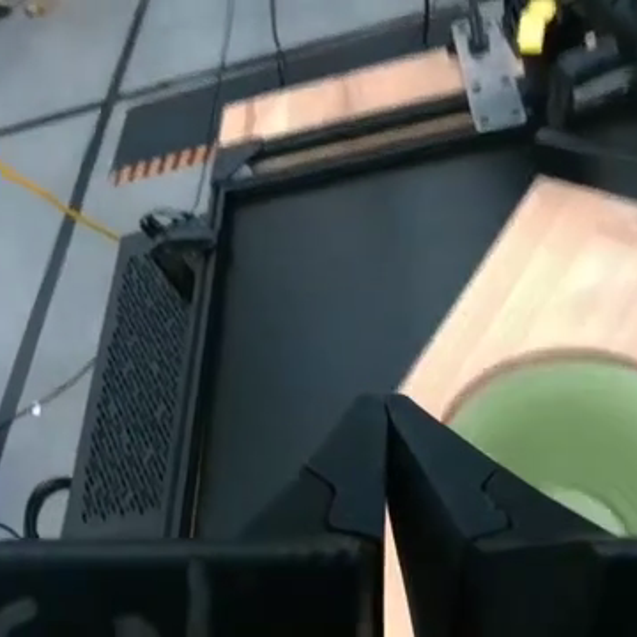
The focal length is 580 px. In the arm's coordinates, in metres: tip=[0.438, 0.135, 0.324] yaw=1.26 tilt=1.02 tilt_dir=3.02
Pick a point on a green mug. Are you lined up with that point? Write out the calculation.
Green mug: at (584, 422)
Going straight down, the gripper lands: below the picture
Gap right in the picture ~ 0.052 m
Gap up in the picture ~ 0.044 m
Picture right, in the arm's axes = (cos(yaw), sin(yaw)) = (cos(1.26), sin(1.26)) = (0.306, 0.952)
Picture up, in the arm's axes = (-sin(yaw), cos(yaw)) = (-0.952, 0.306)
Move = gap right * picture right + gap up * picture up = 0.052 * (0.306, 0.952) + 0.044 * (-0.952, 0.306) = (-0.026, 0.063) m
Goal = tip + move = (0.438, 0.135) + (-0.026, 0.063) = (0.412, 0.198) m
Length of the move = sqrt((-0.026)**2 + 0.063**2) = 0.068 m
Lined up (within 0.02 m)? 0.068 >= 0.02, so no
